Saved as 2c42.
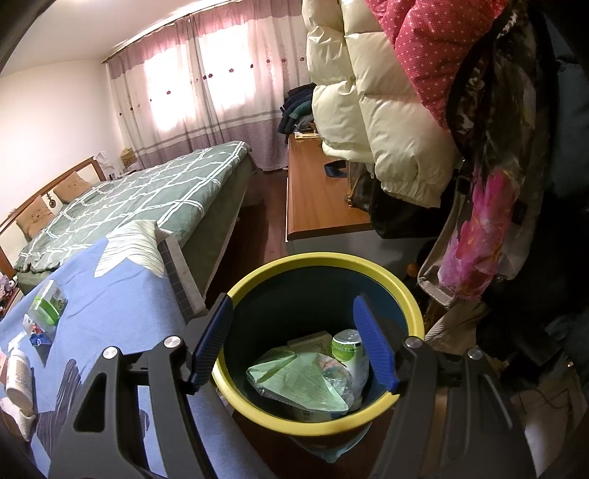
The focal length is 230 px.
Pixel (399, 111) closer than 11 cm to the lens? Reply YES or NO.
NO.

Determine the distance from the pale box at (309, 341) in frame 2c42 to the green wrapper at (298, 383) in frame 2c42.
Estimated: 11.6 cm.

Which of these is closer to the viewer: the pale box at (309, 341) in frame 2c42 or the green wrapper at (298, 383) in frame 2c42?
The green wrapper is closer.

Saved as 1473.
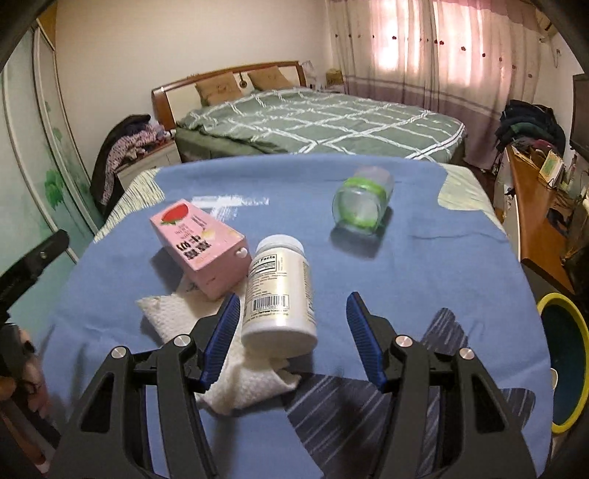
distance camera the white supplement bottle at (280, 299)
Roughly 12.4 cm.

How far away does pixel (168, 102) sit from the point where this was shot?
It's 159.5 cm away.

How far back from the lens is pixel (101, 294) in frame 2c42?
Around 21.8 cm.

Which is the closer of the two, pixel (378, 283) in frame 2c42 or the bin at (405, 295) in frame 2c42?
The bin at (405, 295) in frame 2c42, it seems.

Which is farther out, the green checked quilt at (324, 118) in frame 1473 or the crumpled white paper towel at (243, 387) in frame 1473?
I think the green checked quilt.

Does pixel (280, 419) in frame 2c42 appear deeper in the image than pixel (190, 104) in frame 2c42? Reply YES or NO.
NO.

